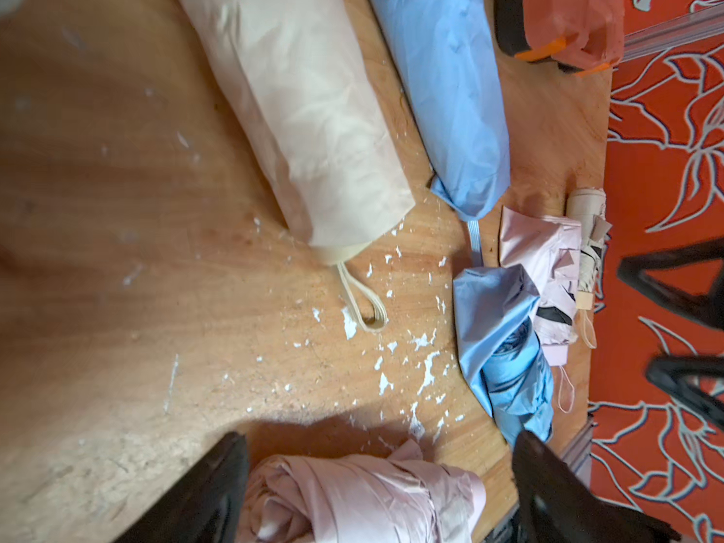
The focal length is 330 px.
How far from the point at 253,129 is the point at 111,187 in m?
0.053

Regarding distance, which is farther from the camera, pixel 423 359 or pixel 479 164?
pixel 423 359

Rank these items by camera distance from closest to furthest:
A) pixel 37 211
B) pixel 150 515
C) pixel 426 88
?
pixel 150 515 < pixel 37 211 < pixel 426 88

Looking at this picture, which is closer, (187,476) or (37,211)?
(187,476)

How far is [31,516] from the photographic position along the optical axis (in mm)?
115

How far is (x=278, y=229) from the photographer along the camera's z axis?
16.5 centimetres

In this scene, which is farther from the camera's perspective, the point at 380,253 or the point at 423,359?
the point at 423,359

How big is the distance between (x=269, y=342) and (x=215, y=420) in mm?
38

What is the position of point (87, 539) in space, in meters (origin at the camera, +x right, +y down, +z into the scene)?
(-0.098, 0.090, 0.126)

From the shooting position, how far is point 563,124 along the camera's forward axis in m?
0.436

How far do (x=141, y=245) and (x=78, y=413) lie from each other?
58mm

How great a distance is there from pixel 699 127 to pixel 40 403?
917 millimetres

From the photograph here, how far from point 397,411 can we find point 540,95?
0.372 metres

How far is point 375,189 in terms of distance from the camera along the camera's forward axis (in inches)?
5.42

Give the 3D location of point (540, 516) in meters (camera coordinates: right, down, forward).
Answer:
(0.044, 0.057, 0.080)

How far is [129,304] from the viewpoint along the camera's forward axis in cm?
12.7

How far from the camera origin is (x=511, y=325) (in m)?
0.249

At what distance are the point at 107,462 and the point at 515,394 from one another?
11.01 inches

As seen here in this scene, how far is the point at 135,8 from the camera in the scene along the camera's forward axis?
120mm

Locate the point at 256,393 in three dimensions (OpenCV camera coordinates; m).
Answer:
(-0.051, 0.055, 0.164)

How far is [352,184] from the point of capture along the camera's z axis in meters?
0.132

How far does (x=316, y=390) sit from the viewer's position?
0.188 meters

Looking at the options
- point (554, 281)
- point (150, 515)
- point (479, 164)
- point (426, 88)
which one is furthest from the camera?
point (554, 281)
